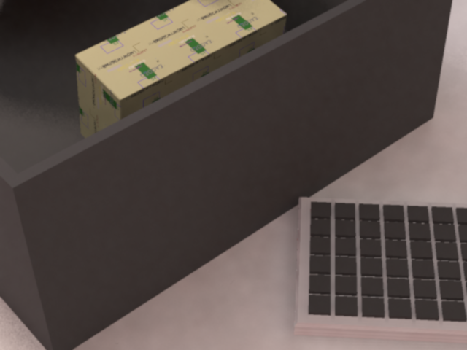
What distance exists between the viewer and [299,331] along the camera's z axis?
677mm

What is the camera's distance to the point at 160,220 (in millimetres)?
665

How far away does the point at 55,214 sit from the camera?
59.0cm

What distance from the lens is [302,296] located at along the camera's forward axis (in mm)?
691

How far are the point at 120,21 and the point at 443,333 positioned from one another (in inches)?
18.95

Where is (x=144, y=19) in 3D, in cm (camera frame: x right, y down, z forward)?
(-9.0, -15.9, 97.1)

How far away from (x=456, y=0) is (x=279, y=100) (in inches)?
15.29

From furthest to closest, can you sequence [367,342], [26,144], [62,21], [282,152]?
[62,21] → [26,144] → [282,152] → [367,342]

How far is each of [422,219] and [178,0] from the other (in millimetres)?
393

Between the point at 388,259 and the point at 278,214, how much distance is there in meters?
0.10

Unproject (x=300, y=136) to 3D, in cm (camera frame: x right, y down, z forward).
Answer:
(5.1, -2.9, 72.7)

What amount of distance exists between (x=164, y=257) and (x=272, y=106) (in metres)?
0.14

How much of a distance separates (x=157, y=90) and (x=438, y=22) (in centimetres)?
23.5

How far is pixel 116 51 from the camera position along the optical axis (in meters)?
0.77

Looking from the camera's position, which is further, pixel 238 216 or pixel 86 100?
pixel 86 100

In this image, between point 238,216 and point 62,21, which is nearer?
point 238,216

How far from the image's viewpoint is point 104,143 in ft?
1.92

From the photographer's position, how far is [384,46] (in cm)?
73.8

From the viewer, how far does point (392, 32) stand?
73.5cm

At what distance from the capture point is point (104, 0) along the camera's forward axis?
997 millimetres

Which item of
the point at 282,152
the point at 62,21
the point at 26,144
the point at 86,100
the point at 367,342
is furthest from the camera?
the point at 62,21

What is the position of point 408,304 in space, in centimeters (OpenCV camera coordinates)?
(12.5, 9.3, 68.0)

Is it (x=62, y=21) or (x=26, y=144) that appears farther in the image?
(x=62, y=21)
